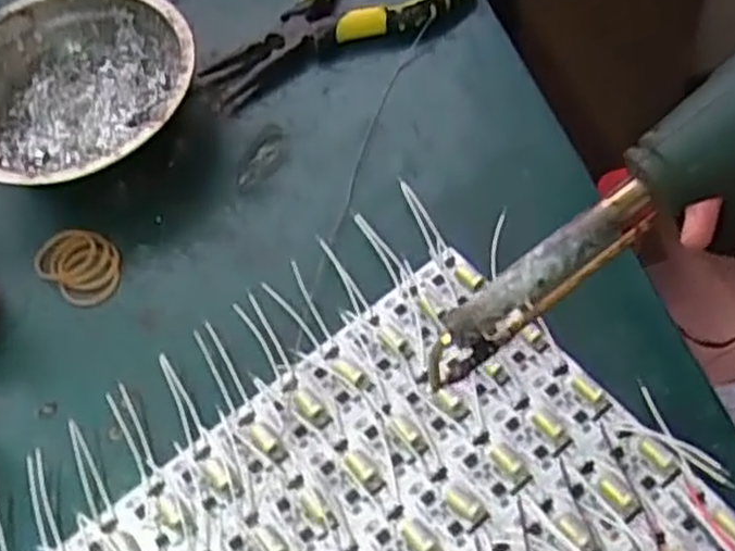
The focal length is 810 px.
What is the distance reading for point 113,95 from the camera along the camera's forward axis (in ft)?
1.345

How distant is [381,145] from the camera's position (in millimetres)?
397

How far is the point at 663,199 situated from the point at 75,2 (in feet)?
1.018

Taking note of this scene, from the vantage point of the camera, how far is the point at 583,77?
0.908 metres

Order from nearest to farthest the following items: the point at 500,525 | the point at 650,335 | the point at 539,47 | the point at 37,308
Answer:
the point at 500,525, the point at 650,335, the point at 37,308, the point at 539,47

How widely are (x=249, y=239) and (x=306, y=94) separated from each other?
8.8 centimetres

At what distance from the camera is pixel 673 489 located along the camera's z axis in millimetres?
309

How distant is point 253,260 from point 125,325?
0.210 ft

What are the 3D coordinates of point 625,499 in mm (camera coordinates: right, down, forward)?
(96, 83, 303)

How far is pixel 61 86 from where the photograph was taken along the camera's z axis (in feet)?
1.349

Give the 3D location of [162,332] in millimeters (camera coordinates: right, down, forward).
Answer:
(-91, 25, 362)

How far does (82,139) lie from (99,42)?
0.217ft

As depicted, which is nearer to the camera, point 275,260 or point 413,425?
point 413,425

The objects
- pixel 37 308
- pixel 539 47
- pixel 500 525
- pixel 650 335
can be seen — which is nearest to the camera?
pixel 500 525

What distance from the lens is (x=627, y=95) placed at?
3.159 feet

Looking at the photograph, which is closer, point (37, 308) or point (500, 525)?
point (500, 525)

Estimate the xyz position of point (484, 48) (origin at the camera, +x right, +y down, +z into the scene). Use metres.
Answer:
(0.061, -0.118, 0.419)

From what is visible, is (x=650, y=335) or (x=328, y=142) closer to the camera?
(x=650, y=335)

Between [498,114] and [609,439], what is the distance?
0.564ft

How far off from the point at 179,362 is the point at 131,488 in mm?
54

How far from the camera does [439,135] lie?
403 millimetres

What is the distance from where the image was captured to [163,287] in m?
0.373

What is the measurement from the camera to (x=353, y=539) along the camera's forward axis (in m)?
0.313
